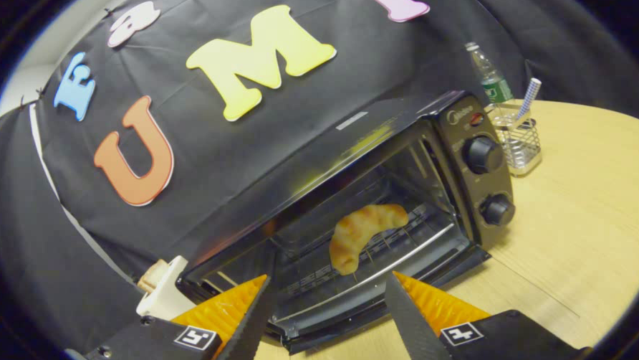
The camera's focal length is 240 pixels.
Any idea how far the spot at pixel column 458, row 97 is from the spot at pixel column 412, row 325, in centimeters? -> My estimate is 19.4 cm.
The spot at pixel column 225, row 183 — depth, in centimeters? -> Depth: 61.5 cm.
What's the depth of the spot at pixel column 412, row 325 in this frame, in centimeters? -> The spot at pixel column 412, row 325 sits about 8.6 cm away.
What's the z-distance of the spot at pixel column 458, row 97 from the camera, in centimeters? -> The camera is 16.1 cm from the spot at pixel column 458, row 97.
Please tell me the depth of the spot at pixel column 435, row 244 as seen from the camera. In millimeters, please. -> About 235 mm from the camera.
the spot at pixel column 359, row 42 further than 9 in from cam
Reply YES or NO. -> YES
